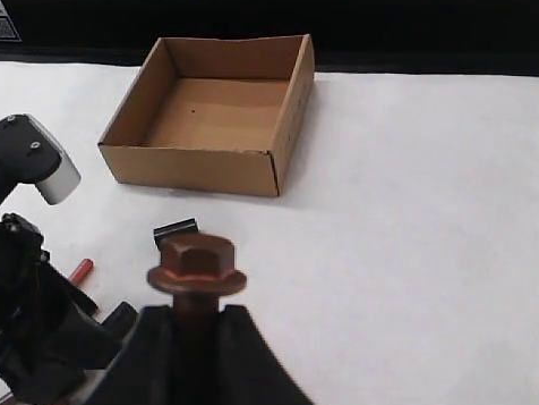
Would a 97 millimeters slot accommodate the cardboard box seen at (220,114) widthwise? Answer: no
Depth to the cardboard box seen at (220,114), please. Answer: About 50.7 centimeters from the camera.
